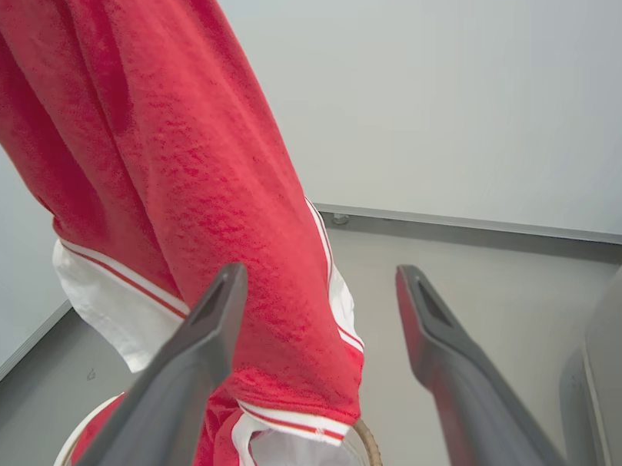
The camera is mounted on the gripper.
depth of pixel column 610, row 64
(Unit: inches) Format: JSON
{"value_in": 18.9}
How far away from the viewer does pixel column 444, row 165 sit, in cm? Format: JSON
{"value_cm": 64.0}
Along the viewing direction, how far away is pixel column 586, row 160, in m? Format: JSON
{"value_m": 0.561}
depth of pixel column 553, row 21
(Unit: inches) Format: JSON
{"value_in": 18.6}
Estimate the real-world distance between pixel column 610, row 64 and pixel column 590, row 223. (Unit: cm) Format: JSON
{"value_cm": 25.5}
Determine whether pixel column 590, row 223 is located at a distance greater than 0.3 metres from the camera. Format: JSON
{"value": true}
